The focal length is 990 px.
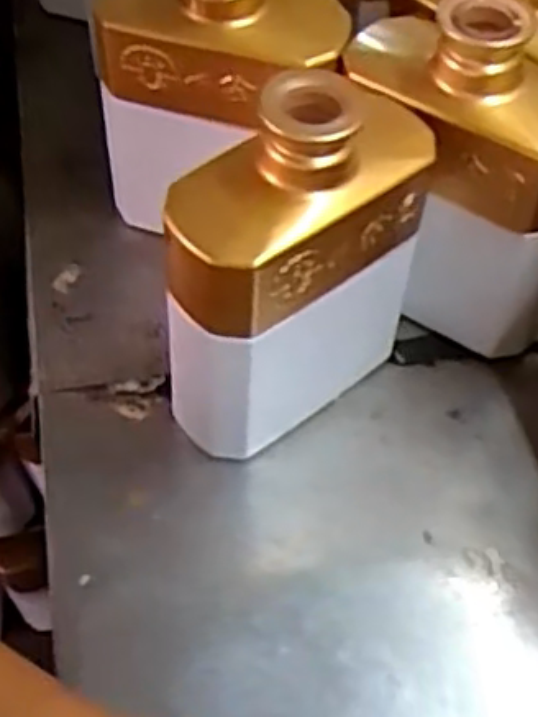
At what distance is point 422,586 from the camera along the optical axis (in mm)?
415

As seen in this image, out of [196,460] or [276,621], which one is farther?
[196,460]

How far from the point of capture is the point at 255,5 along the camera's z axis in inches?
16.55

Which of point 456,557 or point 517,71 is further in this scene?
point 456,557

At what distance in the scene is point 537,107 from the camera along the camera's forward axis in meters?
0.386

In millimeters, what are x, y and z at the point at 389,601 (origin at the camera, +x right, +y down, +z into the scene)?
(49, 97, 410)

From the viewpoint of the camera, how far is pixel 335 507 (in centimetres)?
43.8

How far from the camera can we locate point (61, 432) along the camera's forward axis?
464mm

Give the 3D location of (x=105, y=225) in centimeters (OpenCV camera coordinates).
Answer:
(-8.8, -7.2, 53.4)

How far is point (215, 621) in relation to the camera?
1.337 ft

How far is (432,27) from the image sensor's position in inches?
16.66

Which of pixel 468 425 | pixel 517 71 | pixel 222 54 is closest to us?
pixel 517 71

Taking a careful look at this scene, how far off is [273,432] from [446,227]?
0.120 meters

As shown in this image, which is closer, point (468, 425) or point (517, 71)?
point (517, 71)

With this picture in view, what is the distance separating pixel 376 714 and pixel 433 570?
63 mm

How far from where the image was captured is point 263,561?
42.2 cm

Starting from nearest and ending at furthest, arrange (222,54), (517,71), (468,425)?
1. (517,71)
2. (222,54)
3. (468,425)

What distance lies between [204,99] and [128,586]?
0.700 ft

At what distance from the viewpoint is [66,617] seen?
1.355 feet

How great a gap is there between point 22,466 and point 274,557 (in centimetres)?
35.4

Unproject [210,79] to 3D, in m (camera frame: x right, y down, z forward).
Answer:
(-0.026, -0.124, 0.431)
